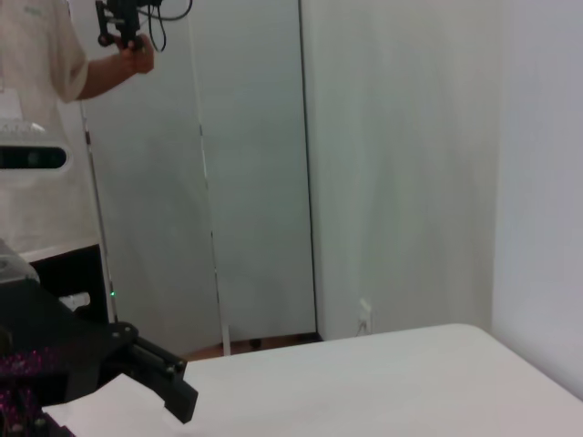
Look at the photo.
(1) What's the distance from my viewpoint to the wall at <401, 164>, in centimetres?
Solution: 107.7 centimetres.
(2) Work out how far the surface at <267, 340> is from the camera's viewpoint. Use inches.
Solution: 77.5 inches.
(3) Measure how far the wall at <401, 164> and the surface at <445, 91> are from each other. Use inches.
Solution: 8.6 inches.
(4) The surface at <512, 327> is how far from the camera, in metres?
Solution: 0.676 metres.
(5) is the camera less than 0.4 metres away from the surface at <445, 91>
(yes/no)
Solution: No.
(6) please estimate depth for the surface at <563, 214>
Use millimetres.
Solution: 554 millimetres.
